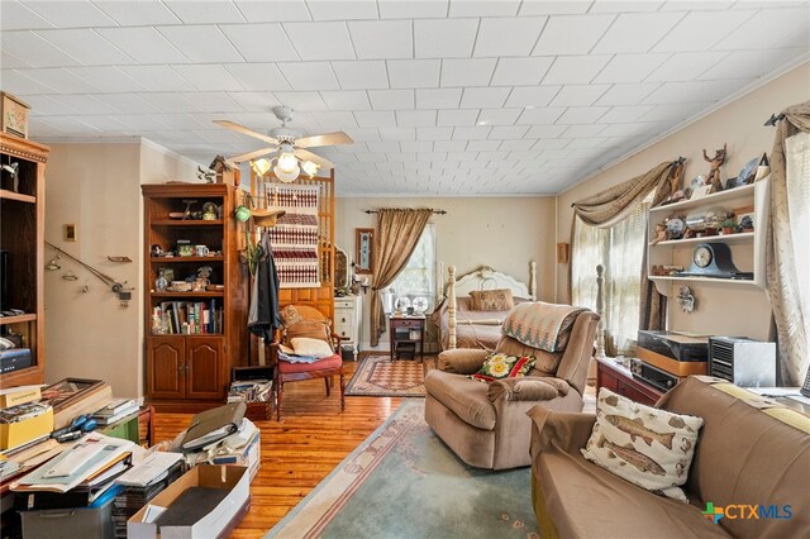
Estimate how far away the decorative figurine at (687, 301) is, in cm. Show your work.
Edge pixels: (681, 286), (691, 312)
Real size ≈ 22.7 cm
Size in the image = √((691 - 681)² + (312 - 286)²) = 28 px
Focal length ≈ 350 px
Distance = focal length × real size / size in the image = 350 × 22.7 / 28 = 283.8 cm
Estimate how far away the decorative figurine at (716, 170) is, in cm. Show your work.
Edge pixels: (716, 150), (720, 190)
Real size ≈ 29.1 cm
Size in the image = √((720 - 716)² + (190 - 150)²) = 40 px
Distance = focal length × real size / size in the image = 350 × 29.1 / 40 = 254.6 cm
